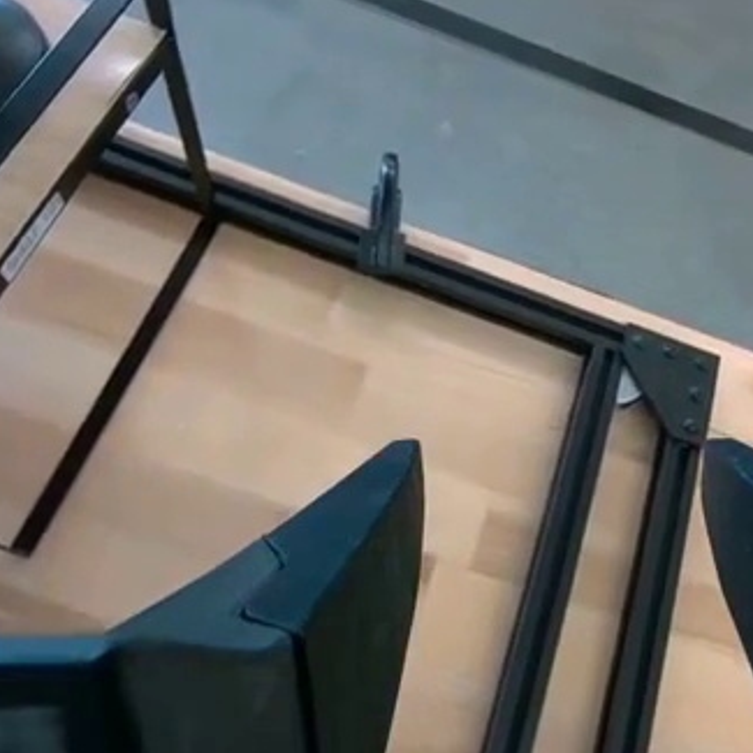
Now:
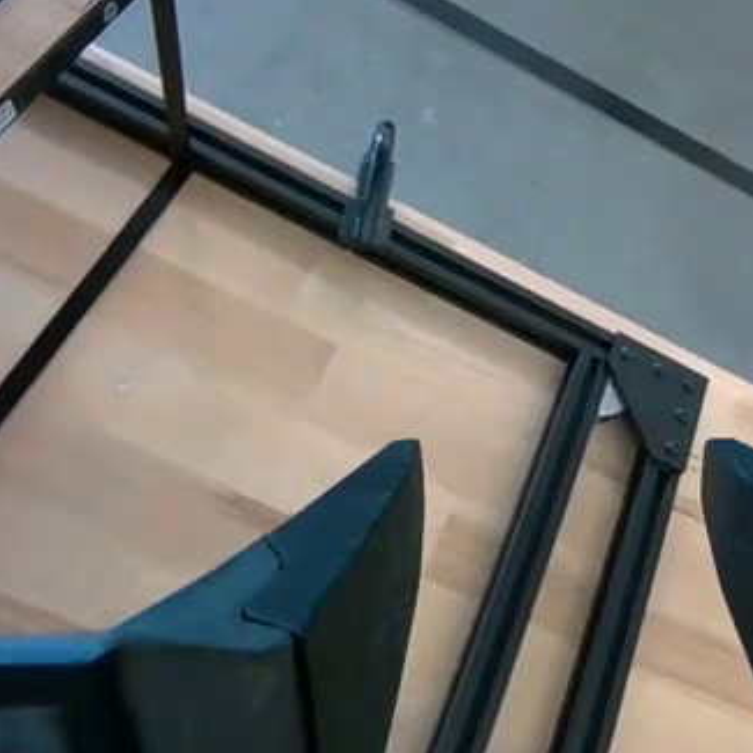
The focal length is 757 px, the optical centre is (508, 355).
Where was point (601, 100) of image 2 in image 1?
[612, 89]
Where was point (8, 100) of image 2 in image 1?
[56, 193]
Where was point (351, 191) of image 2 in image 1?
[364, 222]
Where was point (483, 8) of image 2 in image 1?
[485, 14]
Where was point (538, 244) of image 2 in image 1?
[565, 239]
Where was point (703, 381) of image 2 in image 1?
[714, 359]
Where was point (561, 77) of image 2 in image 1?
[570, 72]
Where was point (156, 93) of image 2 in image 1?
[182, 158]
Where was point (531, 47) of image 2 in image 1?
[537, 46]
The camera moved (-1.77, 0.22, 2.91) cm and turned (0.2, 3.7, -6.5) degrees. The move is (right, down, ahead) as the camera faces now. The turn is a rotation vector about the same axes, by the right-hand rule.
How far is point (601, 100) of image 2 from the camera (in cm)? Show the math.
Match in image 1: (612, 89)
Lens distortion: small
With the camera's turn undone = (612, 89) rotated by (-0.2, -3.7, 6.5) degrees = (592, 105)
Shift in x = 592 - 601 = -9 px, too small to triangulate
Depth by eye ≈ 174.9 cm
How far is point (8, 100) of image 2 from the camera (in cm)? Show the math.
Match in image 1: (56, 193)
Lens distortion: too large to triangulate
Depth by eye ≈ 23.1 cm
